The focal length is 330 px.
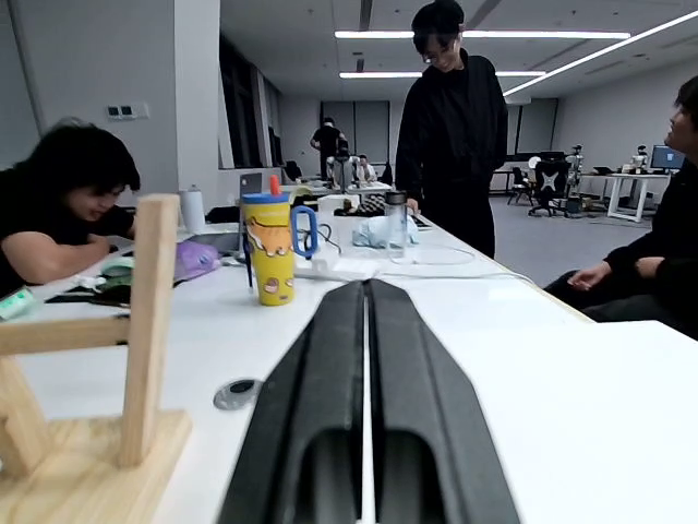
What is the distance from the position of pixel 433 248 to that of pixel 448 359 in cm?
106.6

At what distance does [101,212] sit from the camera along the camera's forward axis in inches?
37.76

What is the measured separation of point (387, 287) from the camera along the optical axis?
8.8 cm

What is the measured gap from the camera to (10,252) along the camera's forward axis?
0.777m

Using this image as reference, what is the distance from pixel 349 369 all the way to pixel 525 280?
82.1 centimetres

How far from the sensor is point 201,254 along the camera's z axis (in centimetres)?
85.1

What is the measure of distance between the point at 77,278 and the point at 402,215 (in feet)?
2.791

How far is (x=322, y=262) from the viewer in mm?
771

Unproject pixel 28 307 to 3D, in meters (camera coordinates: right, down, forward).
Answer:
(-0.657, 0.056, 0.668)

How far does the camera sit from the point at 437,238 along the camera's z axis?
1.243 m

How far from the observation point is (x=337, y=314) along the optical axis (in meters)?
0.076

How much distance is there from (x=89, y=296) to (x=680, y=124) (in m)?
1.681

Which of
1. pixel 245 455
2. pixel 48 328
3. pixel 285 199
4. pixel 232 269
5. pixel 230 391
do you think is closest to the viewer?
pixel 245 455

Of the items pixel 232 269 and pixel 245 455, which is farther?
pixel 232 269

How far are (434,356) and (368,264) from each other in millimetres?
781

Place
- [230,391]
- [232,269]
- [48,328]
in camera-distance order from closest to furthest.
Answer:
1. [48,328]
2. [230,391]
3. [232,269]

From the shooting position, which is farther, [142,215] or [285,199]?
[285,199]

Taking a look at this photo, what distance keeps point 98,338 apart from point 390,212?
31.14 inches

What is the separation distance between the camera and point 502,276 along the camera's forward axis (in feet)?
2.645

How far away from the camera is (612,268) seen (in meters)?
1.153

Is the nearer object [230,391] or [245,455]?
[245,455]

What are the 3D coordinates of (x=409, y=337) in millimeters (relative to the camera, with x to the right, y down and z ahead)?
(12, 12, 68)

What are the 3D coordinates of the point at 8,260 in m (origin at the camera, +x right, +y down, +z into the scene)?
(-0.827, -0.047, 0.786)
